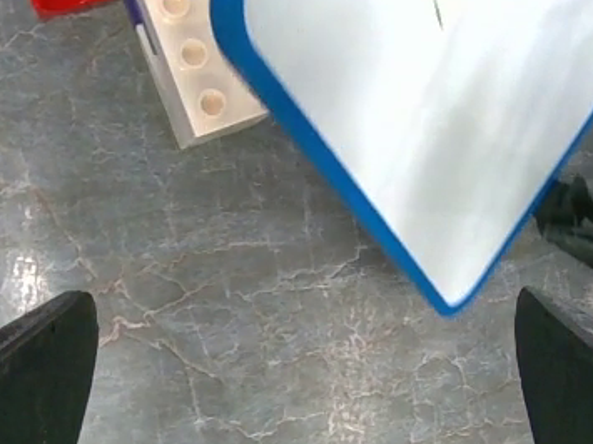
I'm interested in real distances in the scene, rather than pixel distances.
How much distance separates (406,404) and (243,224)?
0.111 m

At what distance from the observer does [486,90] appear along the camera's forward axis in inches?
9.31

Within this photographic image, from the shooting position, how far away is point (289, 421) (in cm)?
31.2

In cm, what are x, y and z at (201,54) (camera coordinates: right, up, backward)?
(-2.9, 5.1, -22.1)

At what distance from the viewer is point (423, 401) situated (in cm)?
32.7

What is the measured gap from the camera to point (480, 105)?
0.779 ft

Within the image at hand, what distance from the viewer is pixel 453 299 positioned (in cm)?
28.9

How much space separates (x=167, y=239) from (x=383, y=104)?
13.0 cm

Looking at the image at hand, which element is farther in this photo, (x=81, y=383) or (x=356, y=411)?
(x=356, y=411)

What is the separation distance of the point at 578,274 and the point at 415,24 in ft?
0.649

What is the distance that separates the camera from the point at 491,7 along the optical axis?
0.714 ft

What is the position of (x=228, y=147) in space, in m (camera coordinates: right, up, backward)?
(-0.028, 0.031, -0.302)

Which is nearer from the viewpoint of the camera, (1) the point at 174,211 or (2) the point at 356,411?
(1) the point at 174,211

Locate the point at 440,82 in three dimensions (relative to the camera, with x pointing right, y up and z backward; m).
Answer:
(0.043, 0.042, -0.215)

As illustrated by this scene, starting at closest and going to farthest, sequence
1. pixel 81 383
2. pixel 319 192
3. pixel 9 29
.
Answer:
1. pixel 81 383
2. pixel 9 29
3. pixel 319 192

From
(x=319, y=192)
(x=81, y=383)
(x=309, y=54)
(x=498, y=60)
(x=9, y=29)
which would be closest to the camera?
(x=81, y=383)

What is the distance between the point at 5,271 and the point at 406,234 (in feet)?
0.513

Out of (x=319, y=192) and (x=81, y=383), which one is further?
(x=319, y=192)

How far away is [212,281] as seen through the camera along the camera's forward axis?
302 millimetres

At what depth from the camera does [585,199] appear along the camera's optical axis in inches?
12.18

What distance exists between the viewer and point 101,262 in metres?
0.292

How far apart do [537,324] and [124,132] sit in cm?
20.3

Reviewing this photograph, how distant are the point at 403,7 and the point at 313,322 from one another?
161 millimetres
